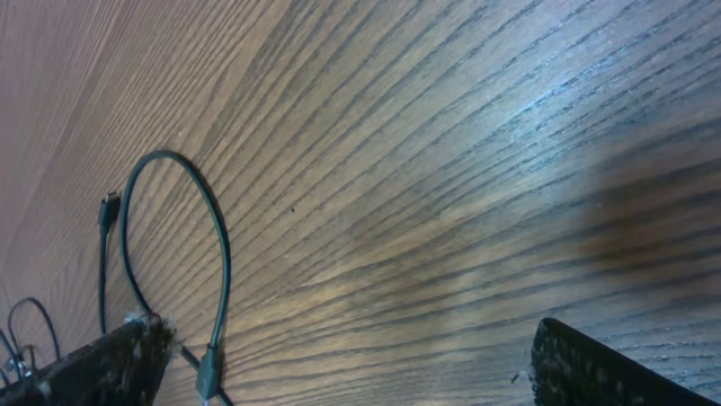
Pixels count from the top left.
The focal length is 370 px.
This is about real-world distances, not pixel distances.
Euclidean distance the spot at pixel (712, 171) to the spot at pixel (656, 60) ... 1.3 inches
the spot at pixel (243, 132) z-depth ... 7.6 inches
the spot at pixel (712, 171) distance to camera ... 3.8 inches
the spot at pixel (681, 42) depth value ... 3.8 inches
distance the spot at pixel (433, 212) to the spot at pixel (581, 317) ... 2.4 inches
